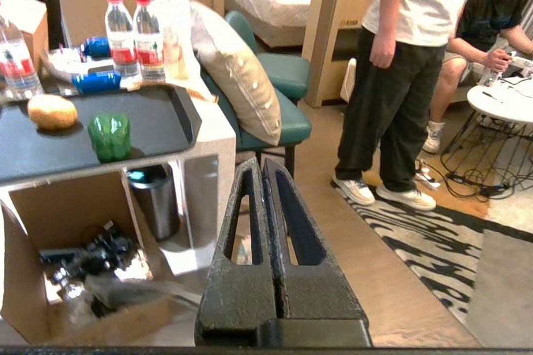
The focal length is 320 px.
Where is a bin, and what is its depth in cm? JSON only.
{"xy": [150, 179], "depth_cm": 135.7}
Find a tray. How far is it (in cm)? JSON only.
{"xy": [3, 152], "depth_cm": 58.4}
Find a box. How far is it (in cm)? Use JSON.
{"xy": [62, 207], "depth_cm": 125.1}
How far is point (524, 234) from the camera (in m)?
1.620
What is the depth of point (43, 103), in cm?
61.6
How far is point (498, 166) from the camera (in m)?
2.048
